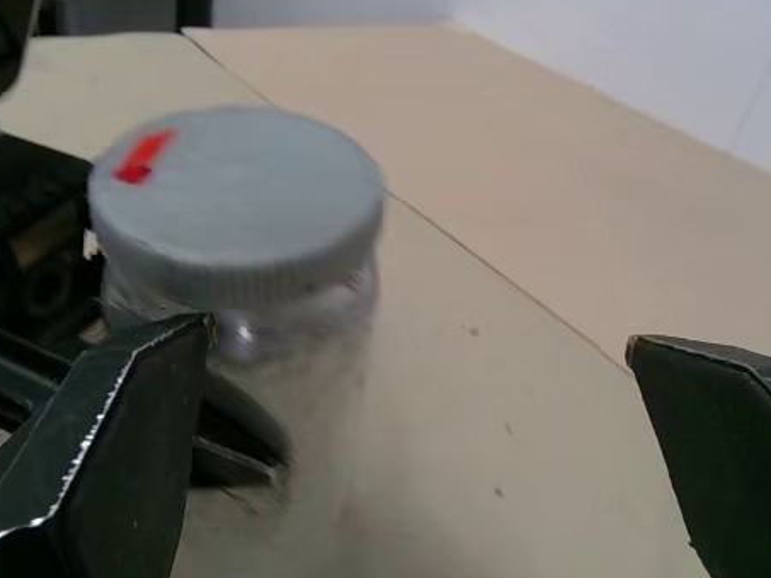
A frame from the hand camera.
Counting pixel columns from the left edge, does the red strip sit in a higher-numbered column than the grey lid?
No.
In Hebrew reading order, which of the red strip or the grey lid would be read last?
The red strip.
